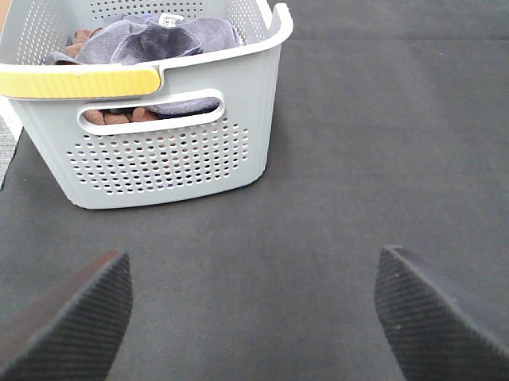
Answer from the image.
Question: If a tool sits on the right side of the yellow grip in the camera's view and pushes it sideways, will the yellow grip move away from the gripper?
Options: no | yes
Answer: yes

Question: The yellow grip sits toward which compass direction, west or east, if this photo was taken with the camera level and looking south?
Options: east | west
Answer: east

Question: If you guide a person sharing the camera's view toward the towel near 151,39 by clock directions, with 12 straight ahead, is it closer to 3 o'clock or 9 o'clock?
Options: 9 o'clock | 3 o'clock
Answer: 9 o'clock

